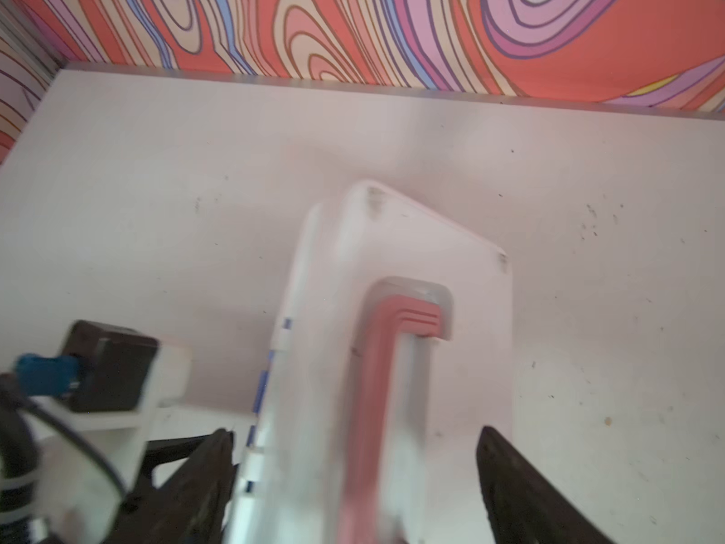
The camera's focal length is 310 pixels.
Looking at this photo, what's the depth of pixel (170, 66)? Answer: approximately 496 millimeters
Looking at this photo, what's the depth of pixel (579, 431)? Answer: approximately 304 millimeters
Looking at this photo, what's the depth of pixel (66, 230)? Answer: approximately 379 millimeters
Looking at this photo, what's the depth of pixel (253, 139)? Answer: approximately 427 millimeters
